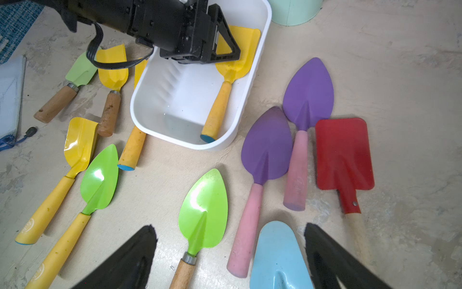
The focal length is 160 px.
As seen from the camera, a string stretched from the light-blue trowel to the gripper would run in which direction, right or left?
left
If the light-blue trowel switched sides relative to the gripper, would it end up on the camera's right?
no
